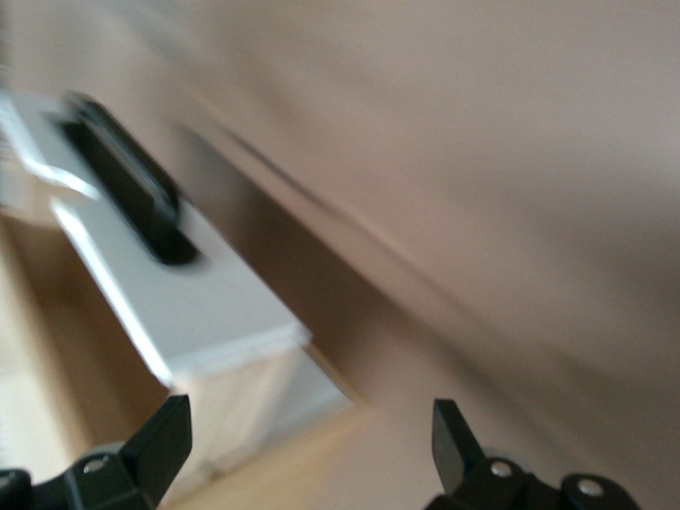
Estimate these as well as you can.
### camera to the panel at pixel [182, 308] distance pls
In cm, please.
20.7 centimeters

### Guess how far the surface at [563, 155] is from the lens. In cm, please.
22.8 centimeters

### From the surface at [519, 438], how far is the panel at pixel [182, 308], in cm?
22.4 centimeters

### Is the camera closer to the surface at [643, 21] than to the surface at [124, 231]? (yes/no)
yes

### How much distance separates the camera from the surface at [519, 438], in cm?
26.5 centimeters

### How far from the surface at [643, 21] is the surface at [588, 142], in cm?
5.9 centimeters

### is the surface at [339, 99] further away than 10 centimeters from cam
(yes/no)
yes

